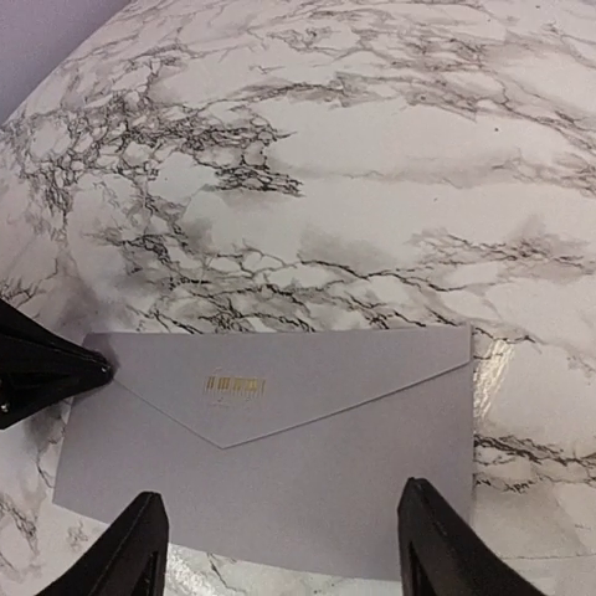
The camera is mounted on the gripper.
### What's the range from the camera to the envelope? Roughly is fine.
7 inches.

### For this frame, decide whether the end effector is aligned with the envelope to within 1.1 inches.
No.

